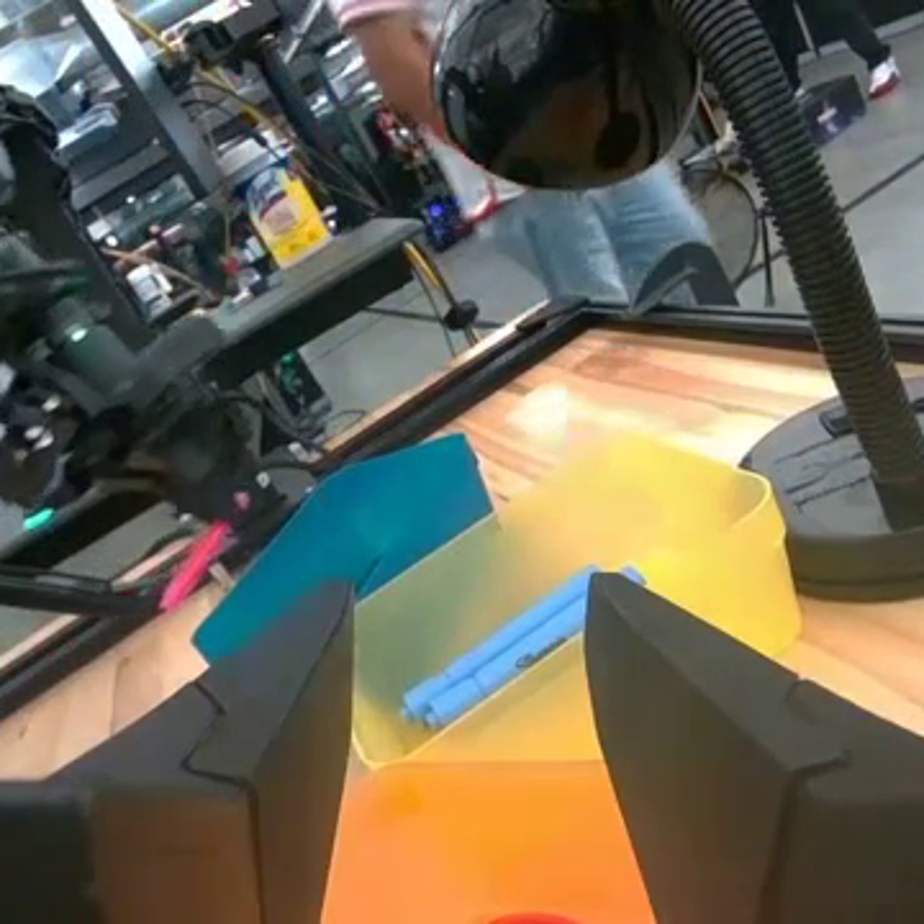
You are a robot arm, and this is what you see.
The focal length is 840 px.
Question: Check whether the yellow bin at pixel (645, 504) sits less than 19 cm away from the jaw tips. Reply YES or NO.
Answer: NO

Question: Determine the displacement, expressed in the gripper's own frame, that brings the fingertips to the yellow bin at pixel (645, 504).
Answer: right 11.5 cm, down 10.9 cm, forward 29.2 cm

